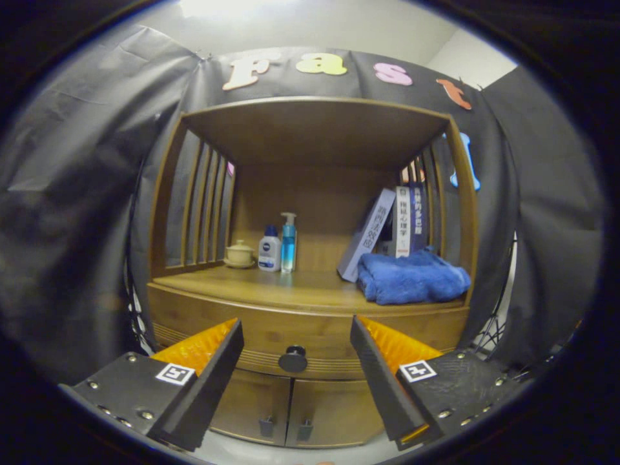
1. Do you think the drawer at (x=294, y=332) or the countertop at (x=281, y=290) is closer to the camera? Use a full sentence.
Weighing the drawer at (x=294, y=332) against the countertop at (x=281, y=290) for camera distance, the nearer is the drawer.
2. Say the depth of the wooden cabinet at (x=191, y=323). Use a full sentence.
The camera is separated from the wooden cabinet at (x=191, y=323) by 0.264 metres.
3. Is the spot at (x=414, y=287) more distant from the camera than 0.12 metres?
yes
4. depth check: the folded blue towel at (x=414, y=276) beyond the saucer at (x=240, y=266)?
no
